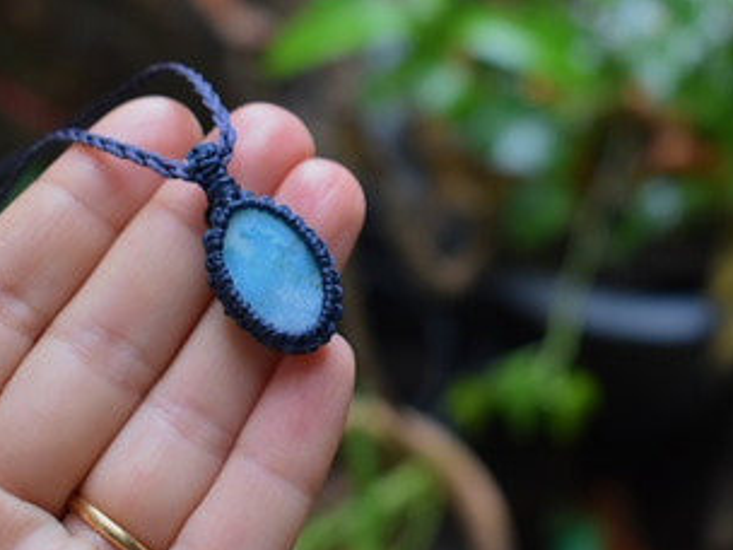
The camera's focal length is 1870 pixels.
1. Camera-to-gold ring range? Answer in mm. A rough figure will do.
325mm.
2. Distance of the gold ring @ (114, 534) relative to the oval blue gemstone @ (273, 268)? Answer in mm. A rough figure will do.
54mm.
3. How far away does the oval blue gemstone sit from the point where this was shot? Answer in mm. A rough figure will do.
331mm.
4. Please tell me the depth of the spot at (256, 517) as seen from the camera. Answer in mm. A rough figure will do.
323mm.
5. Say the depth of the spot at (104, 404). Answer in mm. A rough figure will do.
330mm.
